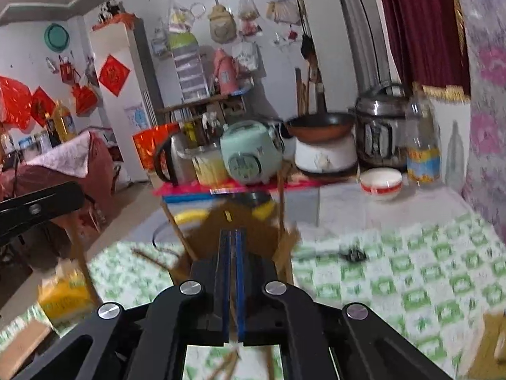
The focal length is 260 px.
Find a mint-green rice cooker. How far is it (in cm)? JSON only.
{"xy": [251, 158], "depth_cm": 86.9}
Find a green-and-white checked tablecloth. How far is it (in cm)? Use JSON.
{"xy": [416, 281], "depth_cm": 31.2}
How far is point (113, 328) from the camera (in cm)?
5.5
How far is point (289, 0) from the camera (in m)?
1.912
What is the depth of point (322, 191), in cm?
77.2
